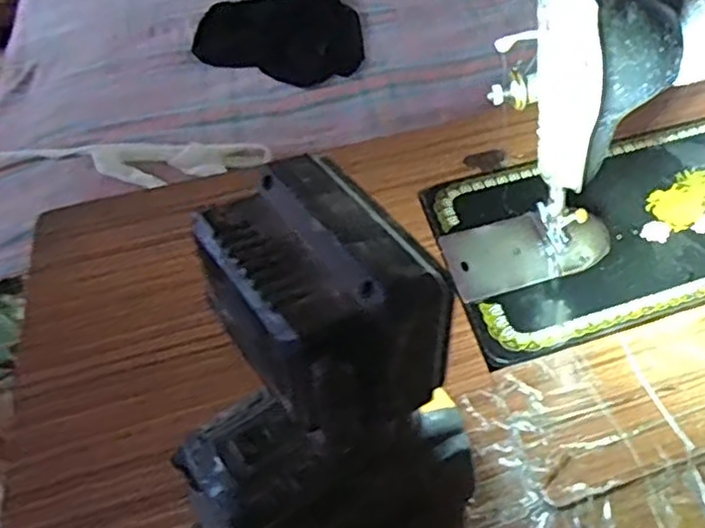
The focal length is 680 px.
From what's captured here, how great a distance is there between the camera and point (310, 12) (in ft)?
3.12

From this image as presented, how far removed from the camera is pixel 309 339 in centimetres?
21.1

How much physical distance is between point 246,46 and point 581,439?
0.74 m

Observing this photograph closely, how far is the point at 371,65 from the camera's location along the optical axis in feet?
2.87

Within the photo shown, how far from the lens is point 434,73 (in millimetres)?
851

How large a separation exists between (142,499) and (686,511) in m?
0.29

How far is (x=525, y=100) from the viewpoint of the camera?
0.41 m

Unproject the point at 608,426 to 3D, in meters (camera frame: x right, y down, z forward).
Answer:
(0.146, 0.094, 0.365)

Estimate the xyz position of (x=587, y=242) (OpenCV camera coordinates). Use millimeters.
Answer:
(167, -16, 458)

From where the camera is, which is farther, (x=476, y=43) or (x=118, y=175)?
(x=476, y=43)

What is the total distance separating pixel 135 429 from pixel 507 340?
225 millimetres

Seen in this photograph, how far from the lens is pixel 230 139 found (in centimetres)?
80.1

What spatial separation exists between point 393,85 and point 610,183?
1.329ft

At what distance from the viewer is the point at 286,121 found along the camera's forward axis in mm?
816

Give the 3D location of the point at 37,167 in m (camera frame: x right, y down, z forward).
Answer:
(-0.320, -0.102, 0.835)

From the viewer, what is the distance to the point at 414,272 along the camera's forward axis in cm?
21.9

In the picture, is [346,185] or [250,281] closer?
[250,281]

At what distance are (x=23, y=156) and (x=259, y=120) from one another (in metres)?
0.25

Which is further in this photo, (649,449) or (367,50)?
(367,50)

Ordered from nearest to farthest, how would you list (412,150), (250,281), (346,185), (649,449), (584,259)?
(250,281), (346,185), (649,449), (584,259), (412,150)

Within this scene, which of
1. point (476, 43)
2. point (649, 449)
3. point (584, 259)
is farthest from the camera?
point (476, 43)

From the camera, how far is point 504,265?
1.523 ft
